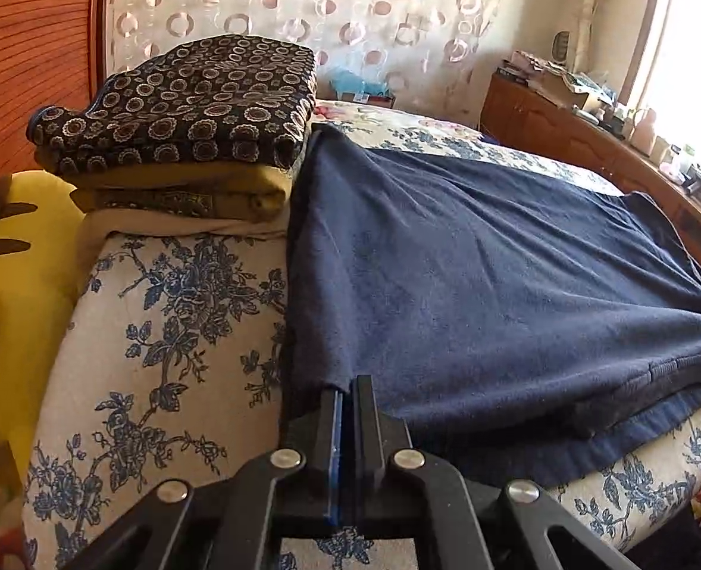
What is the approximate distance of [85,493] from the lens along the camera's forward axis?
97 millimetres

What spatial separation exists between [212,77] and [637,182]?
157.8cm

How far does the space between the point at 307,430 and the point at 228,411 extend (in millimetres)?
69

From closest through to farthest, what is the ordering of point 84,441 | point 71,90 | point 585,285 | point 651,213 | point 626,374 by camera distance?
1. point 84,441
2. point 626,374
3. point 585,285
4. point 651,213
5. point 71,90

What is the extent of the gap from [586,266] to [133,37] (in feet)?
7.324

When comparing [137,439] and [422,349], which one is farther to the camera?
[422,349]

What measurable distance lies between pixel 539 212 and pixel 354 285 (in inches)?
9.04

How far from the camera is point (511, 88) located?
182.9cm

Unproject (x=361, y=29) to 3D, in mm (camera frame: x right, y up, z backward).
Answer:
(62, 1428, -1684)

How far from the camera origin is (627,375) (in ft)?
0.488

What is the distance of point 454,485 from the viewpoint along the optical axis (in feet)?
0.212

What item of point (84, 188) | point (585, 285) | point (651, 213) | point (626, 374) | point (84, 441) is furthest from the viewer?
point (651, 213)

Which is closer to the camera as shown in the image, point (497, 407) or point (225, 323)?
point (497, 407)

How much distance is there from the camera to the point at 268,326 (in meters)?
0.181

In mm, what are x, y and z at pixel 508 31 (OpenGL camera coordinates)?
(996, 1609, -1743)

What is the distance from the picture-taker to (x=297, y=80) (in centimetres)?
26.9

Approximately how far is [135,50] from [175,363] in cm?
216.1

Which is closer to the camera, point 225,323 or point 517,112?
point 225,323

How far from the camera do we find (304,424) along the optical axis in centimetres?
9.2

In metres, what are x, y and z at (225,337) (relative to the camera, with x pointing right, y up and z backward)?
(-0.061, -0.025, -0.170)

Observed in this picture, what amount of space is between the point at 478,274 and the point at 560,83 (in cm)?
191.3

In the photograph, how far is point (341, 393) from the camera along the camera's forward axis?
11.4cm

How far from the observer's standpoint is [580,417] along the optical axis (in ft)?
0.478
